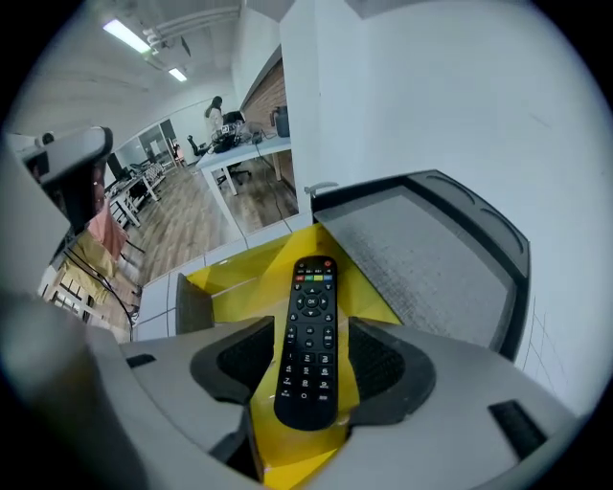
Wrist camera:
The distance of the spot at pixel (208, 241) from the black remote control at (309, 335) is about 176 cm.
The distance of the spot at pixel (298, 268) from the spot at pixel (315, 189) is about 39 cm.
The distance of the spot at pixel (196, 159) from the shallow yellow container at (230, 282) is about 659 cm.
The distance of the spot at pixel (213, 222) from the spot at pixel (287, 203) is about 101 cm.
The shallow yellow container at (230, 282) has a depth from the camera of 15 cm.
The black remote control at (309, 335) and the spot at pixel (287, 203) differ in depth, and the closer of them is the black remote control at (309, 335).
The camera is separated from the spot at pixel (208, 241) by 146 cm.
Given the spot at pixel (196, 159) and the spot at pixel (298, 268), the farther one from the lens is the spot at pixel (196, 159).
